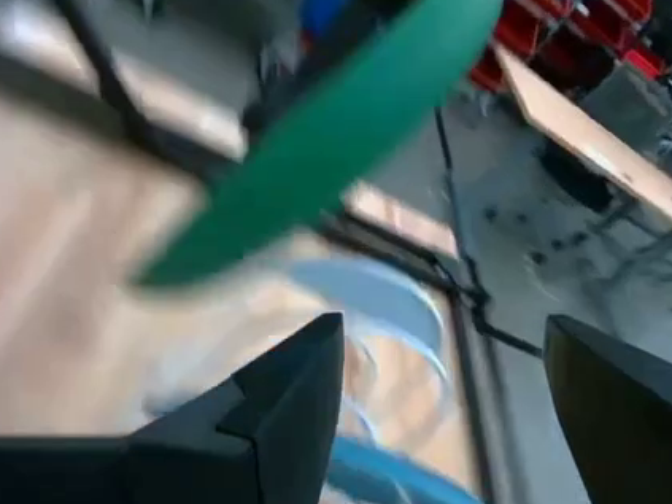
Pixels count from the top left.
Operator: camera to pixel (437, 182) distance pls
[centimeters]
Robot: Roughly 291.0 centimeters.
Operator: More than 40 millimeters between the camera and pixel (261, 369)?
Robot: yes
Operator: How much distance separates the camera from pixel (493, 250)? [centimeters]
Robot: Estimated at 275.6 centimeters.
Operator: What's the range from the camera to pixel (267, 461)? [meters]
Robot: The depth is 0.062 meters.
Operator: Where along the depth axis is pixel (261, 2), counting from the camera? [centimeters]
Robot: I'd estimate 247.6 centimeters.
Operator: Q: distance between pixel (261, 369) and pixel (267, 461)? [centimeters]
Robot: Best guess: 1.8 centimeters.
